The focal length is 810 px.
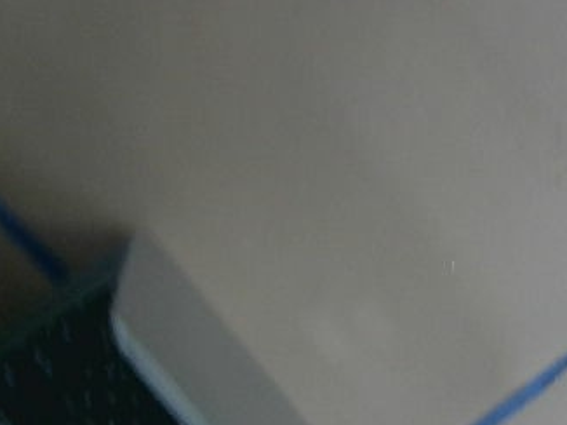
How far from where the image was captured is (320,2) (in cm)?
38.4

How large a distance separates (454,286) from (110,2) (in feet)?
0.724

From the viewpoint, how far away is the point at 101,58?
0.398 m

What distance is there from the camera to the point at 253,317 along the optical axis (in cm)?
42.7

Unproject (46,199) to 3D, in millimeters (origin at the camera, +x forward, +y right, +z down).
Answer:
(418, -116, -7)

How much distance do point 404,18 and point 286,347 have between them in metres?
0.179

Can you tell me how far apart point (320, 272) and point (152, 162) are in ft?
0.330

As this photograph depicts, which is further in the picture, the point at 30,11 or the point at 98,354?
the point at 98,354

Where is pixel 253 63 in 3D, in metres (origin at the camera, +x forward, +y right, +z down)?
(0.394, -0.015, -0.072)

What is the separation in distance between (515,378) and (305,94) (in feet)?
0.615

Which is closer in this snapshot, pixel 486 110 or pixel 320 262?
pixel 486 110

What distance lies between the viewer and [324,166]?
0.404 meters

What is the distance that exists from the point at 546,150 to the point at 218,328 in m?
0.186

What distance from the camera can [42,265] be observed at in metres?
0.426

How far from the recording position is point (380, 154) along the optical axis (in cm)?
40.1

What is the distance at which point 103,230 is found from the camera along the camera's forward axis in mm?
420

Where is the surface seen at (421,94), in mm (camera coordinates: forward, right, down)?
(392, 68, -58)

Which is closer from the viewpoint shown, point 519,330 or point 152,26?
point 152,26

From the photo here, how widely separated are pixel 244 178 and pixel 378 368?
0.123m

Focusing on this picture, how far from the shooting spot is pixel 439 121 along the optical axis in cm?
39.5

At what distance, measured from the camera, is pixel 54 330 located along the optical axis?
430 millimetres
